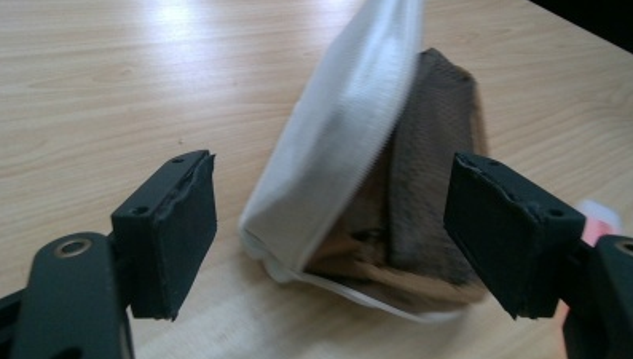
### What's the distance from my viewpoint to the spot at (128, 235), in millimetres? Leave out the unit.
70

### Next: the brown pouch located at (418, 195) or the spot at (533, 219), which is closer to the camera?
spot at (533, 219)

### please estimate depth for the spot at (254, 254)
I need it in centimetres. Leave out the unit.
16.3

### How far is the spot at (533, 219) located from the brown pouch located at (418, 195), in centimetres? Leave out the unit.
9.0

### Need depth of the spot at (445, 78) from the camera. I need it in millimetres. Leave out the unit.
249

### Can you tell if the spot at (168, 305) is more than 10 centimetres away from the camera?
no

